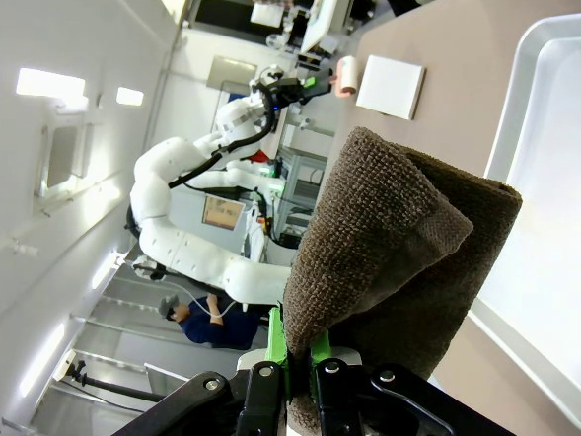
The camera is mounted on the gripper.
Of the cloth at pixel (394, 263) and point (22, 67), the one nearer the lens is the cloth at pixel (394, 263).
